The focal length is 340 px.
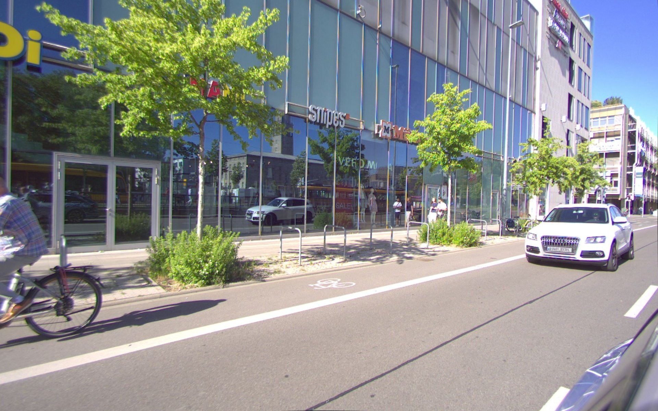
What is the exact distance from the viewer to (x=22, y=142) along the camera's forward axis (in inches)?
312

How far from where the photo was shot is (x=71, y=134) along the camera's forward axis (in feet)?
27.9

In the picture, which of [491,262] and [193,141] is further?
[193,141]

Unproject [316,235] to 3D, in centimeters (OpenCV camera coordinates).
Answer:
(-31, 130, 1334)

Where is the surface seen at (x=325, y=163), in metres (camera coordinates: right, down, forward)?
(0.04, -1.98, 18.48)

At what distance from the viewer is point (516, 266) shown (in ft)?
27.9

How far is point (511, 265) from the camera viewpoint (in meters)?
8.71

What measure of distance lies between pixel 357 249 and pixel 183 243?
566cm

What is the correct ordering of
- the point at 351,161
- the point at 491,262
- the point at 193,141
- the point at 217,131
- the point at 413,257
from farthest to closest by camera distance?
1. the point at 351,161
2. the point at 193,141
3. the point at 217,131
4. the point at 413,257
5. the point at 491,262

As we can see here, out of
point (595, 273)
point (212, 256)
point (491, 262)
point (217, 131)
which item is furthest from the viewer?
point (217, 131)

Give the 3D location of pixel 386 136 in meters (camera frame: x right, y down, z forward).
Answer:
(2.98, -3.03, 16.47)

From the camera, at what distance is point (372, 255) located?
972cm

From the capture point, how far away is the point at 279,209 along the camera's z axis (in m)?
20.8

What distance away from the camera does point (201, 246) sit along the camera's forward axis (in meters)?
6.38

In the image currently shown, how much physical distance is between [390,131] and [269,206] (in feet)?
28.2

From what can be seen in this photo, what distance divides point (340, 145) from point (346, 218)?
3.80 meters

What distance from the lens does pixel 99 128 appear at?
8.87 meters

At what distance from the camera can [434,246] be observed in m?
12.0

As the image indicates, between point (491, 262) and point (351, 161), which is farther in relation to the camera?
point (351, 161)

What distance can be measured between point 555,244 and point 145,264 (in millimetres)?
9778

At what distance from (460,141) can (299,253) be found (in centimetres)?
779

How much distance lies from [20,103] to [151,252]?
474cm

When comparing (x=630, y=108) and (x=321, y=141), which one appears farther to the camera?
(x=630, y=108)
